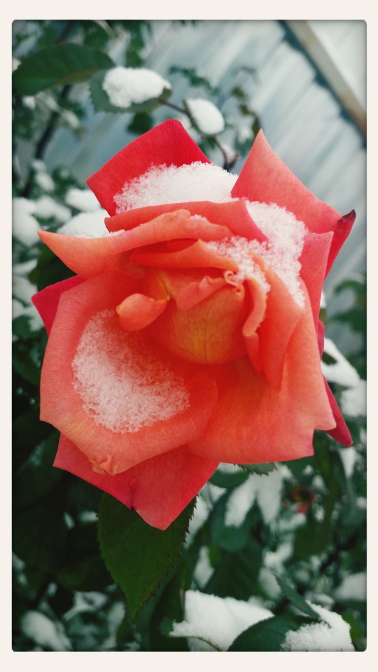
greater camera distance (the green leaf at 137,548, the red rose):
green leaf
the red rose width (real) (millimetres):
88
the outer rose petal at 71,403 vs the snow-covered leaf at 128,89 closest:
outer rose petal
estimated width of the green leaf at 137,548 (millimetres):
28
